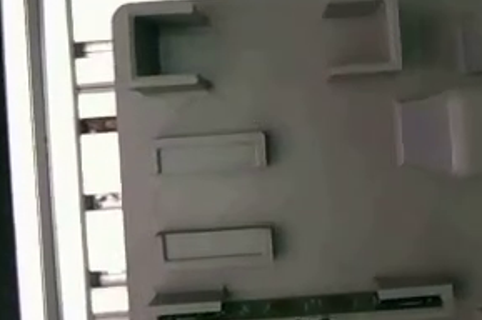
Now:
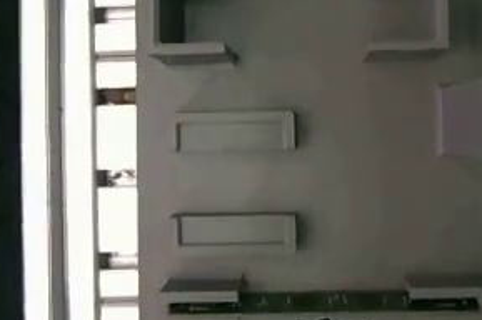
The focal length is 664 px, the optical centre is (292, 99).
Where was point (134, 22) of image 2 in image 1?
[111, 55]
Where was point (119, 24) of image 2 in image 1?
[97, 56]
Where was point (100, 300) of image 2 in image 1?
[93, 316]
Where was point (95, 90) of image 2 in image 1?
[78, 120]
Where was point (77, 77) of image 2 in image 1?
[61, 109]
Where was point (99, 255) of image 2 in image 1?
[89, 274]
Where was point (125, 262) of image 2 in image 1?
[115, 279]
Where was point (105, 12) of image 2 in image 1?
[84, 46]
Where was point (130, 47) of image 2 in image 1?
[110, 78]
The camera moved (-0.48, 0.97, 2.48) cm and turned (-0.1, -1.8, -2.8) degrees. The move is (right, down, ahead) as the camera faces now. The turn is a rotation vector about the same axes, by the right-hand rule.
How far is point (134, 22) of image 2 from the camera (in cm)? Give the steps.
Match in image 1: (111, 55)
Lens distortion: small
With the camera's turn undone = (111, 55) rotated by (0.1, 1.8, 2.8) degrees = (136, 46)
Shift in y = 46 − 22 = 24 px
Pixels from centre = 46 − 99 = -53 px
Depth = (focal length × move down − pixels from centre × move ahead) / shift = (664 × 0.97 − (-53) × 2.48) / 24 = (644.08 − (-131.44)) / 24 = 775.52 / 24 = 32.3 cm
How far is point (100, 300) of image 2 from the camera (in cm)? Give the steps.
Match in image 1: (93, 316)
Lens distortion: small
With the camera's turn undone = (93, 316) rotated by (0.1, 1.8, 2.8) degrees = (105, 303)
Shift in x = 105 − 100 = 5 px, too small to triangulate
Estimated depth ≈ 32.0 cm
